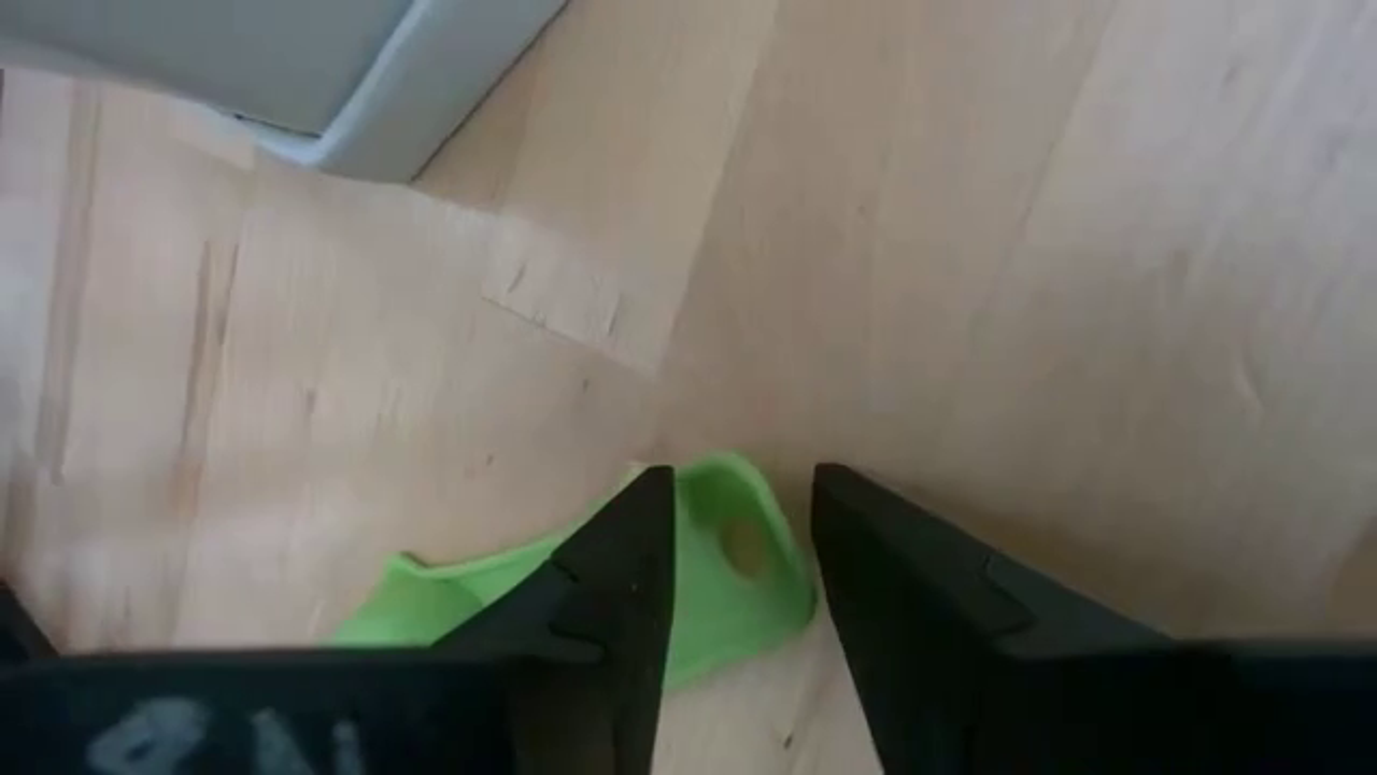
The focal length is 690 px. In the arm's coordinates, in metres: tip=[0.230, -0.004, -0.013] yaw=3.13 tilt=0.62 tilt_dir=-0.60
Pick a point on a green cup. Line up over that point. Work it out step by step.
Green cup: pixel (711, 582)
Where the gripper would land: (755, 498)
Gap right in the picture ≈ -0.008 m
Gap up in the picture ≈ -0.015 m
Picture right, in the arm's axes = (cos(yaw), sin(yaw)) = (cos(3.13), sin(3.13)) = (-1.000, 0.012)
Picture up, in the arm's axes = (-sin(yaw), cos(yaw)) = (-0.012, -1.000)
Move = gap right * picture right + gap up * picture up = -0.008 * (-1.000, 0.012) + (-0.015) * (-0.012, -1.000) = (0.008, 0.015) m
New position = tip + move = (0.230, -0.004) + (0.008, 0.015) = (0.238, 0.011) m
Distance to move = sqrt(0.008^2 + 0.015^2) = 0.017 m
Lined up already (within 0.02 m)? 0.017 < 0.02, so yes
